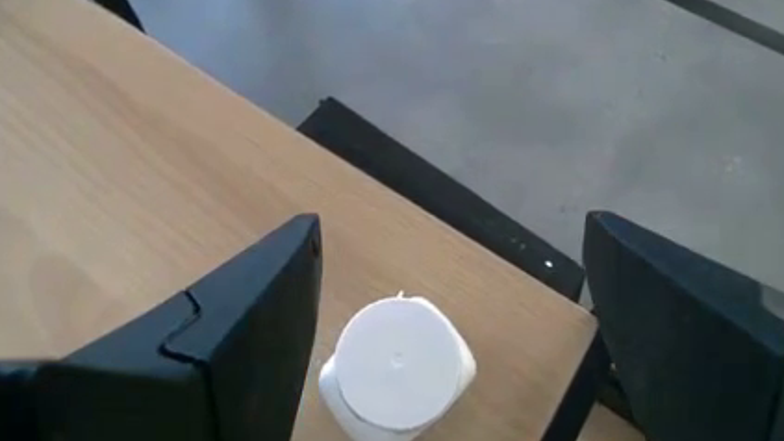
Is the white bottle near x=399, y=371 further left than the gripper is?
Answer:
Yep.
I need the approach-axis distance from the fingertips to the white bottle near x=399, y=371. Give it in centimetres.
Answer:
4.8 cm.
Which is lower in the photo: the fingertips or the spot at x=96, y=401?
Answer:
The spot at x=96, y=401.
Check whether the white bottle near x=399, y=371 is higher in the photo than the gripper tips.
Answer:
Nope.
